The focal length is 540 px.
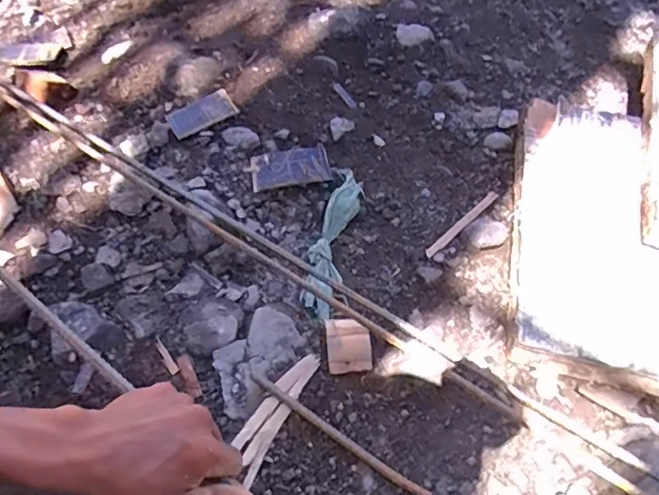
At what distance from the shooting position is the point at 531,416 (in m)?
0.652

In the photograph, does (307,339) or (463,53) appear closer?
(307,339)

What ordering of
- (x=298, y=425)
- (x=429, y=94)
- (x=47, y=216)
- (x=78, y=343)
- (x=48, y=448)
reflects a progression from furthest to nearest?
(x=429, y=94)
(x=47, y=216)
(x=298, y=425)
(x=78, y=343)
(x=48, y=448)

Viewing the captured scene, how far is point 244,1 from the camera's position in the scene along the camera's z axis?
1.061 m

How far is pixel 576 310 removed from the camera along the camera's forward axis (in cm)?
68.0

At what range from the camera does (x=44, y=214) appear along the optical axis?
79.7cm

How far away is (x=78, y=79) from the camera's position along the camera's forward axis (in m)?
0.916

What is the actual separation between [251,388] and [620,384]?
454 millimetres

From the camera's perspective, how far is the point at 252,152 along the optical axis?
2.809ft

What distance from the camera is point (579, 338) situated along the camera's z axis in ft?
2.143

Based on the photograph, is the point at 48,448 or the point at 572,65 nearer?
the point at 48,448

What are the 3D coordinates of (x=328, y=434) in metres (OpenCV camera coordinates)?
(-0.001, 0.219, 0.637)

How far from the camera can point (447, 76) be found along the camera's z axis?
1.009 m

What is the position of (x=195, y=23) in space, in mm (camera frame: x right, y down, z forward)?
(-248, -415, 1009)

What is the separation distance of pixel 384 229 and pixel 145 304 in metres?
0.356

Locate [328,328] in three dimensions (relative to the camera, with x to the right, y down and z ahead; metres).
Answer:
(-0.001, 0.106, 0.714)

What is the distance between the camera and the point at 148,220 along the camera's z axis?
0.800 meters

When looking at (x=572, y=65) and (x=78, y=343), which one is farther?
(x=572, y=65)

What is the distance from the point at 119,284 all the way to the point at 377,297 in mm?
349

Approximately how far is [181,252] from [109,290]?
4.17 inches

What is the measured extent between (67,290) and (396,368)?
1.454ft

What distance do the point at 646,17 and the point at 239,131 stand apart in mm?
934

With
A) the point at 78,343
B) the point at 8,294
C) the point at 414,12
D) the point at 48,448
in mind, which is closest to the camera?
the point at 48,448
